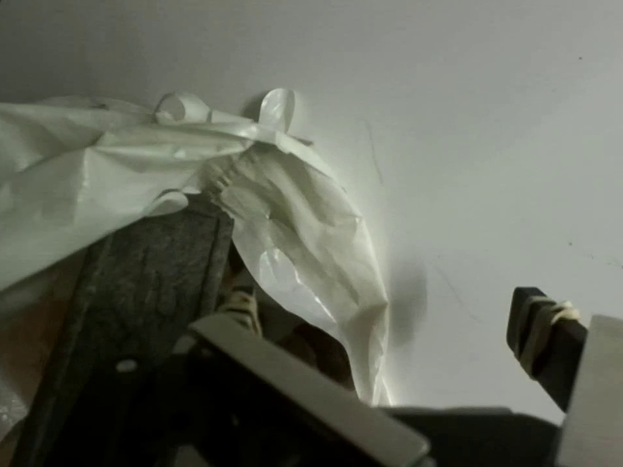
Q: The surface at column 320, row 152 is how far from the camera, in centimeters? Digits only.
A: 21.0
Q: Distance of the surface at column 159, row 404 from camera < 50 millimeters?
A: No
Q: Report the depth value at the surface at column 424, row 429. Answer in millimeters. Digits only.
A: 89
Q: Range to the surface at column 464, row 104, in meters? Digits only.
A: 0.178
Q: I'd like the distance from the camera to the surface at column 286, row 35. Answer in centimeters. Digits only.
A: 21.0
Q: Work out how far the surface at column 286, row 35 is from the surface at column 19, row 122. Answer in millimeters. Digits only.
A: 122
